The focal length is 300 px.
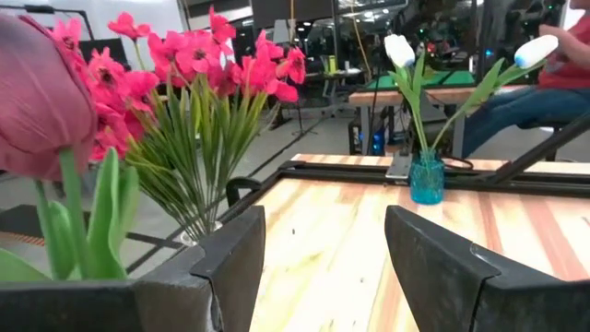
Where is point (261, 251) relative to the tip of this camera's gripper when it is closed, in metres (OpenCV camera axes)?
(-0.022, 0.008, -0.013)

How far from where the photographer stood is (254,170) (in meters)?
3.366

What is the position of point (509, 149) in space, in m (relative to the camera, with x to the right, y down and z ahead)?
(1.598, -0.145, 2.239)

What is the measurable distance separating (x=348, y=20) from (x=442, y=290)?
521.8 centimetres

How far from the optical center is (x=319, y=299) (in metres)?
0.417

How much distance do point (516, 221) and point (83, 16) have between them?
494.6 centimetres

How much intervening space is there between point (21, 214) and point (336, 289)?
386.2 centimetres

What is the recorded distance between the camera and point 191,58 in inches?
10.01

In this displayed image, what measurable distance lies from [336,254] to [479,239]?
0.236 metres

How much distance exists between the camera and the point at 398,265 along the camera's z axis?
0.094 m

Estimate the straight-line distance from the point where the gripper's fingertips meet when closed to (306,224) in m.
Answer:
0.499

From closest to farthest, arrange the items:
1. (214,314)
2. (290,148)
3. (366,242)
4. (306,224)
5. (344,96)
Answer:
(214,314) → (366,242) → (306,224) → (290,148) → (344,96)

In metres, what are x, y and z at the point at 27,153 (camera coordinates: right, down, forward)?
(-0.114, -0.007, 0.124)

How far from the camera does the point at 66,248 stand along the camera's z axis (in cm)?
14.1

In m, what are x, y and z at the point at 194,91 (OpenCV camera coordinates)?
(-0.099, -0.073, 0.282)

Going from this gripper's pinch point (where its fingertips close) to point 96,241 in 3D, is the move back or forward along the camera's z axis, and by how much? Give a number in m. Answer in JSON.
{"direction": "forward", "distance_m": 0.029}

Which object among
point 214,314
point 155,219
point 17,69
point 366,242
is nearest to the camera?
point 214,314

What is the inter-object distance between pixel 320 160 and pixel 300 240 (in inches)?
16.64

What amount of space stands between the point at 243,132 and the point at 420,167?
1.371 ft

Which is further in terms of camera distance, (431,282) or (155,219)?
(155,219)

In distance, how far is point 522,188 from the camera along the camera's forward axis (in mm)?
600

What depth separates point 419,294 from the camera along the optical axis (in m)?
0.082

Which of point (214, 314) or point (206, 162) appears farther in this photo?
point (206, 162)

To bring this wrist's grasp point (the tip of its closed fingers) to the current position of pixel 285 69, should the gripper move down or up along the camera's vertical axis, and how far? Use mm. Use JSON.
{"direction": "up", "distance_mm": 109}

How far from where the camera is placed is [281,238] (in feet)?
1.856

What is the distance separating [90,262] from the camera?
138 millimetres

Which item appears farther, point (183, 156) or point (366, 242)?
point (366, 242)
